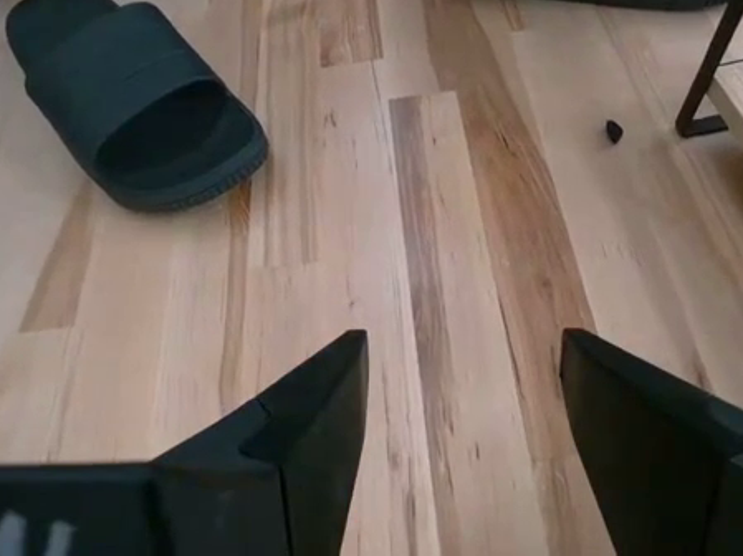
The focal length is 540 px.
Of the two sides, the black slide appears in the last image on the left.
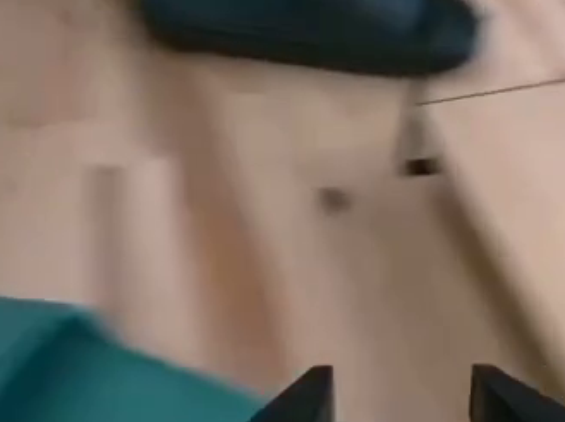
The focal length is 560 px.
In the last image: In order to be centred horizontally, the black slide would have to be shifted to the left.
